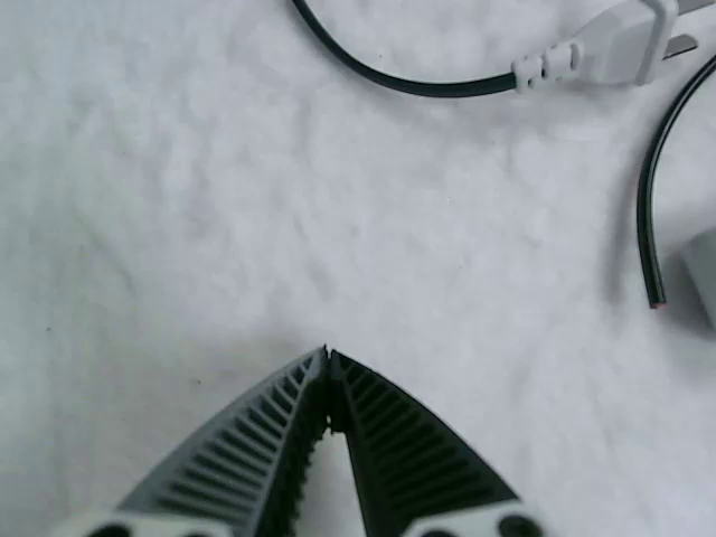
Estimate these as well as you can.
Point (369, 320) is at a depth of 13.0 cm.
Point (58, 112) is at a depth of 14.7 cm.
Point (477, 476) is at a depth of 8.4 cm.
